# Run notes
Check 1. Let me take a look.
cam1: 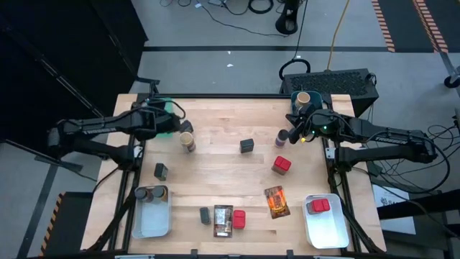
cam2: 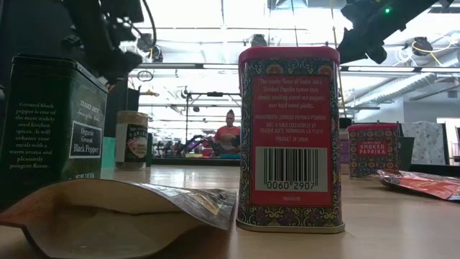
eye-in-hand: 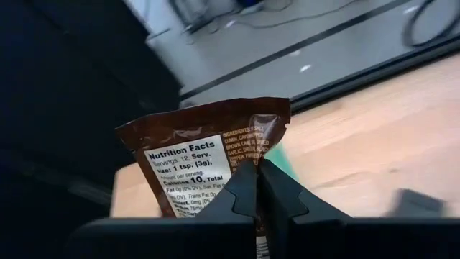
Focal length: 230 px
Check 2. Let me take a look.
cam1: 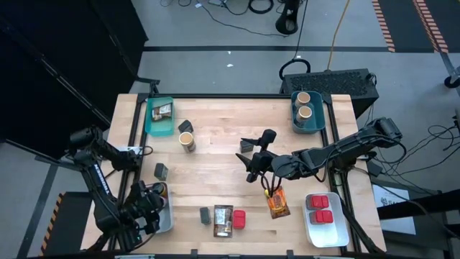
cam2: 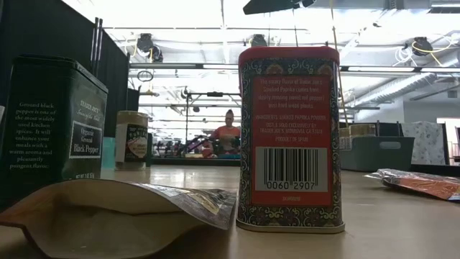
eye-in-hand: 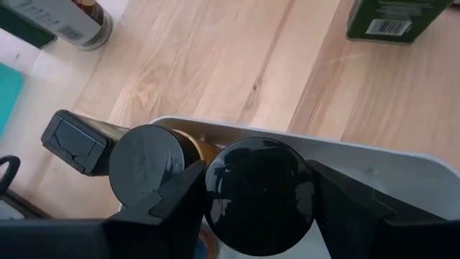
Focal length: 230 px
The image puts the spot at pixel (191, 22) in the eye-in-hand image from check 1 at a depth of 2.3 m.
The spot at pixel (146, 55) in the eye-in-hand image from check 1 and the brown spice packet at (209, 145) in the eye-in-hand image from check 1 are 1.5 m apart.
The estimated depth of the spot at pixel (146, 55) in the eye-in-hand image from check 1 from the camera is 1.5 m.
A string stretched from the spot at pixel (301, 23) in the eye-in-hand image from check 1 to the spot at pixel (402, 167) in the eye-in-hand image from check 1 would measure 1.7 m.
